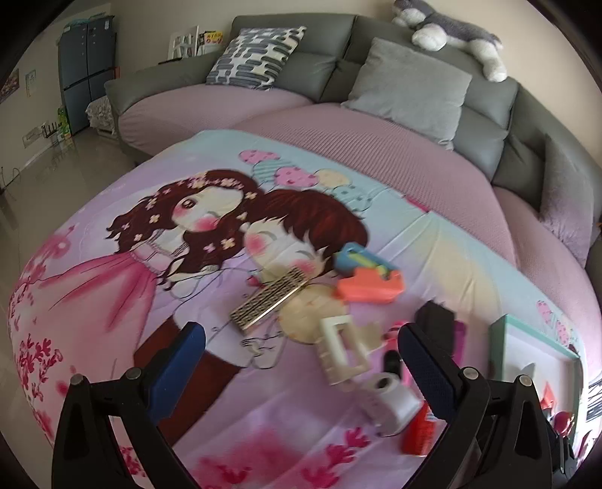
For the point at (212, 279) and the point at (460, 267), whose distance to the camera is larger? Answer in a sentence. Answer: The point at (460, 267) is deeper.
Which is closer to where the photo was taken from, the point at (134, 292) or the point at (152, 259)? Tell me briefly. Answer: Closer: the point at (134, 292)
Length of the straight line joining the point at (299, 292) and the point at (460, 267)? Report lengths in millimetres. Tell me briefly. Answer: Looks like 224 mm.
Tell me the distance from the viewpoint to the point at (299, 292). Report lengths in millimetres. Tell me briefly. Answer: Estimated at 216 mm.
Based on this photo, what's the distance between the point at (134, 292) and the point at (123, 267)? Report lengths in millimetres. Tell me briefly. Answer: About 39 mm.
